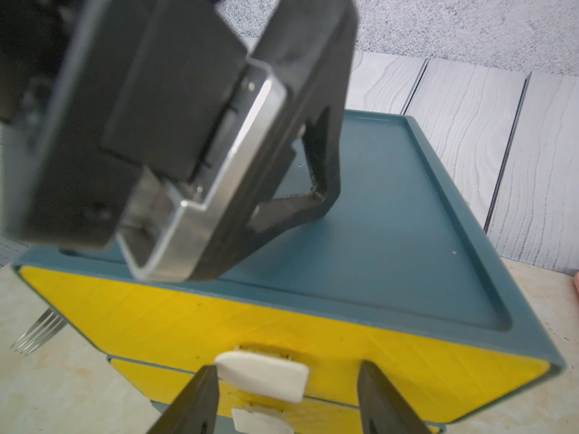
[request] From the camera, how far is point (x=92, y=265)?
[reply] Point (x=92, y=265) sits about 3.4 inches away.
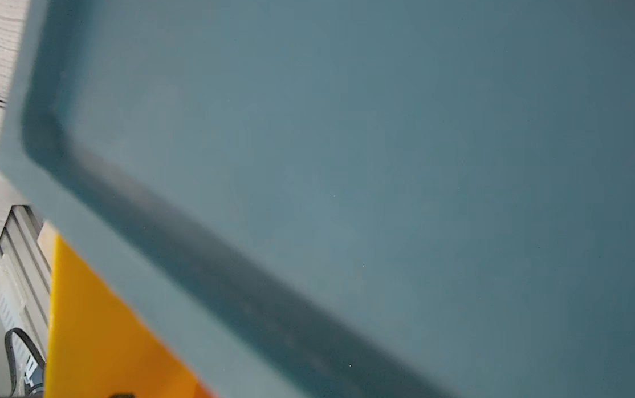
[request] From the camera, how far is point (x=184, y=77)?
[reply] Point (x=184, y=77) sits about 1.7 inches away.
